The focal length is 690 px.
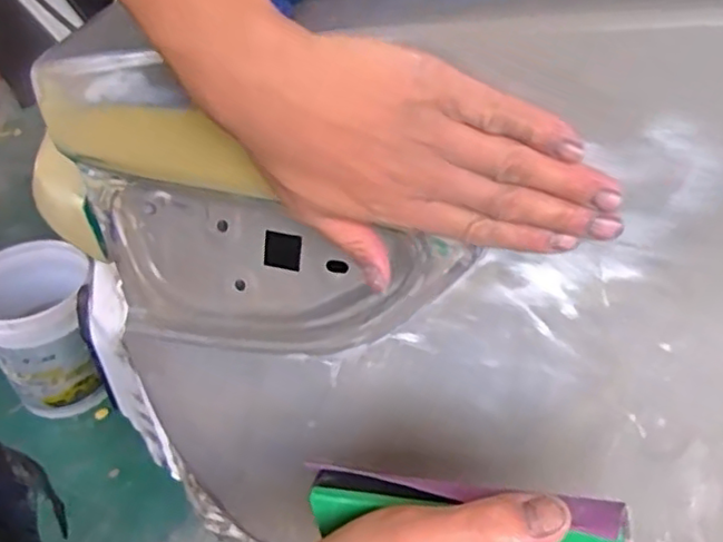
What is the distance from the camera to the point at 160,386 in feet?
1.535

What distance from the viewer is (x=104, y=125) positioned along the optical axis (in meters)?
0.427

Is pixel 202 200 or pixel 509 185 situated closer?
pixel 509 185

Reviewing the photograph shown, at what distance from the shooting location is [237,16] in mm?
303

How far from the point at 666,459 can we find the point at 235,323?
0.887 ft

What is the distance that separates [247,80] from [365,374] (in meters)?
0.187

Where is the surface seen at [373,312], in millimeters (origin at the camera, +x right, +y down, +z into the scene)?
(7, 25, 418)

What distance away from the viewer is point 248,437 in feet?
1.465

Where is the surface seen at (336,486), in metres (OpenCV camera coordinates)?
(-0.011, 0.100, 0.315)

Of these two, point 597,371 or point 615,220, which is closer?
point 615,220

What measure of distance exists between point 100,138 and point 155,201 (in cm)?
5.5

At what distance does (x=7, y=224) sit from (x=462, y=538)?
2466 millimetres

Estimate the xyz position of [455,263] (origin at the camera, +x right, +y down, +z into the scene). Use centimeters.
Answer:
(5.1, -0.4, 38.8)

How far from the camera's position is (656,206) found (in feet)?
1.119

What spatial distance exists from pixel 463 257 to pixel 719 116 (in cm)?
13.4

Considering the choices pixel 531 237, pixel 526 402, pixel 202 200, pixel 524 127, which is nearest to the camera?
pixel 524 127

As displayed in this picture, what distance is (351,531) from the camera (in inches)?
11.47

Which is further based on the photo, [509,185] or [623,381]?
[623,381]

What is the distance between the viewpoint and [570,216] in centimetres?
34.2

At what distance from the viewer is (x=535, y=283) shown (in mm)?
379

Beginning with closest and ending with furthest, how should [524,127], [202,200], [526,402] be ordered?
[524,127], [526,402], [202,200]

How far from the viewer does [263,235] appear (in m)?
0.456

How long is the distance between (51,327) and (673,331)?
1.334 meters
